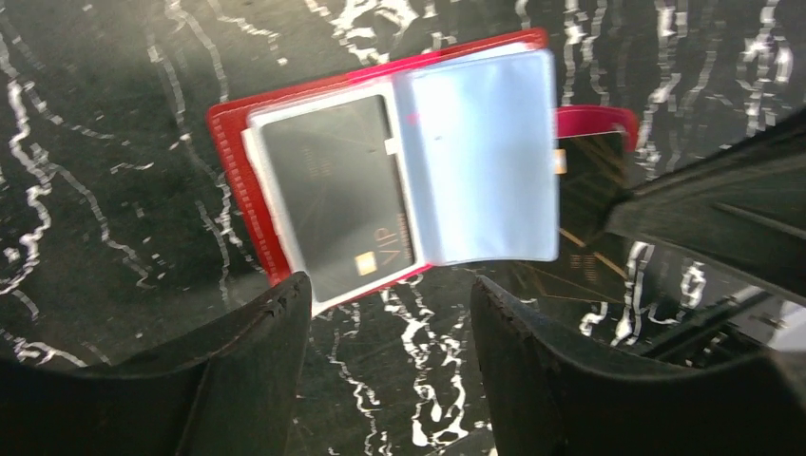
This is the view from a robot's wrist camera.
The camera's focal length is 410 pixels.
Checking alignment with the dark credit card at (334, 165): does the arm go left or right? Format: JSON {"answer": "left"}
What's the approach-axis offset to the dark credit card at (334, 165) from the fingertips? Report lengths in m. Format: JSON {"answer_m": 0.051}
